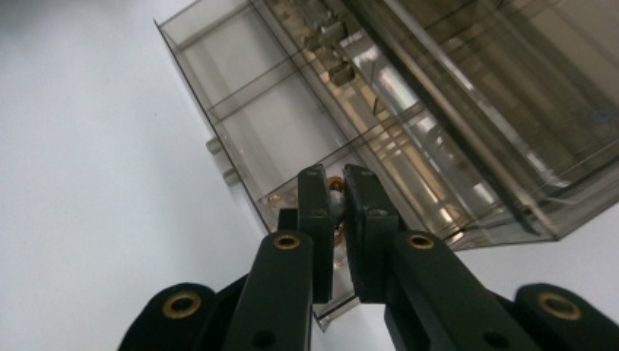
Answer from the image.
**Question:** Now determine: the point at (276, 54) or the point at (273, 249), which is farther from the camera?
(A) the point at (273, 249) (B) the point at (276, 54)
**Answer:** (B)

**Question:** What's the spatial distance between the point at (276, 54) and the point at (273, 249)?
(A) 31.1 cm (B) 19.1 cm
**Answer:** (B)

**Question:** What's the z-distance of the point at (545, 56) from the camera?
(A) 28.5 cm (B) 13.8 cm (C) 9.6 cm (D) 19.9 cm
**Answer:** (D)

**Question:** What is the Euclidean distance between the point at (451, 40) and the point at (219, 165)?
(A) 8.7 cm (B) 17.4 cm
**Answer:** (B)

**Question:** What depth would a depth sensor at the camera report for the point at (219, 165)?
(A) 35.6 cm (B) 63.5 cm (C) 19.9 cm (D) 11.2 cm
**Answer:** (C)

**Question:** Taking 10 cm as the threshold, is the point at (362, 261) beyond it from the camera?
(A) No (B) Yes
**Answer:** (A)

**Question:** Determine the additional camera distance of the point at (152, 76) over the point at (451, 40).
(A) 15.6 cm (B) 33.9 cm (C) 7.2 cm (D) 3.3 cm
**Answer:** (D)

